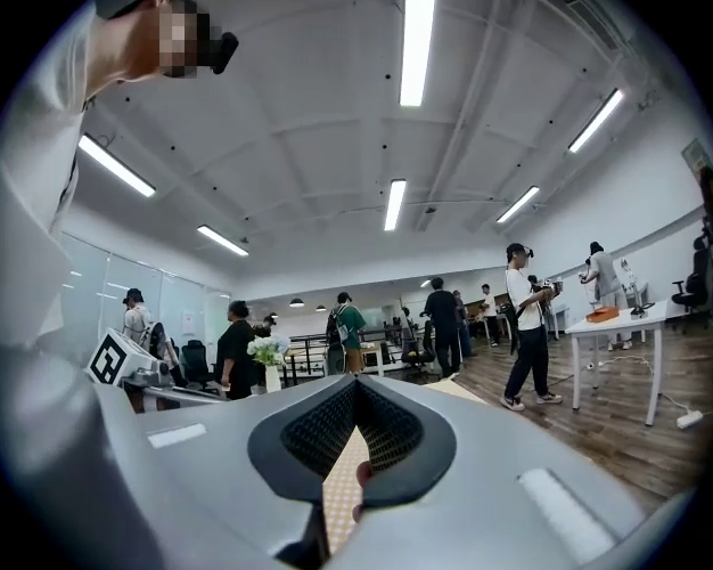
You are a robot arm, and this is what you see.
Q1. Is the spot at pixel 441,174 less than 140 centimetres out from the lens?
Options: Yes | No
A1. No

